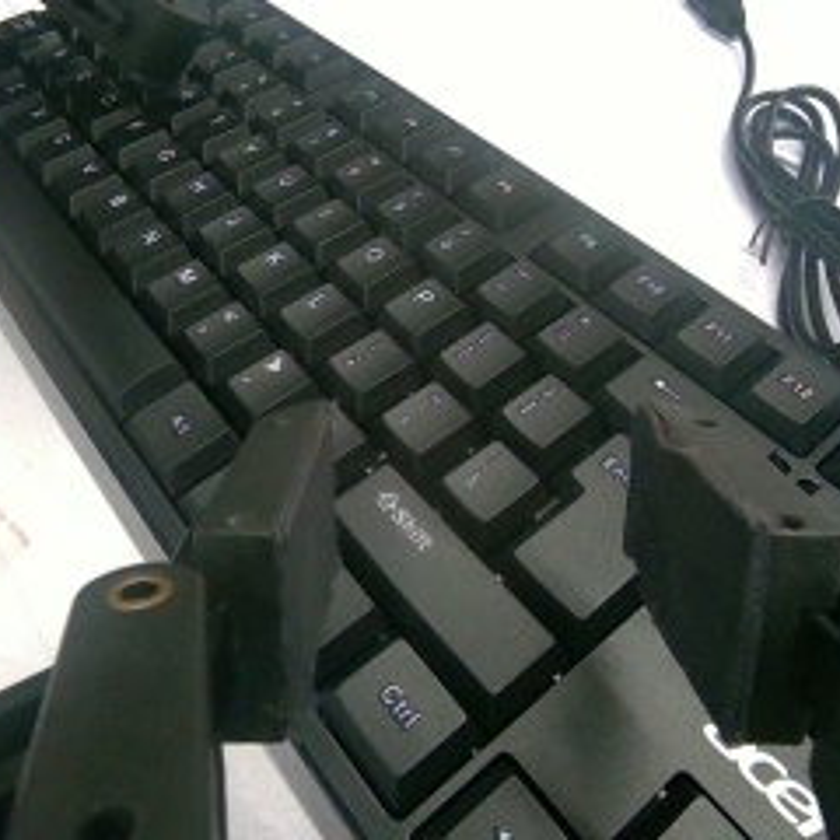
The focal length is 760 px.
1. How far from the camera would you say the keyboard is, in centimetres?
From the lens, the keyboard is about 18.6 cm away.
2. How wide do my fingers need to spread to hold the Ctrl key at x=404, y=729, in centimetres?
In reality, the Ctrl key at x=404, y=729 is 1.8 cm wide.
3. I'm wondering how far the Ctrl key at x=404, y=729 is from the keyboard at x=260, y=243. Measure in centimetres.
As the crow flies, the keyboard at x=260, y=243 to the Ctrl key at x=404, y=729 is 12.0 cm.
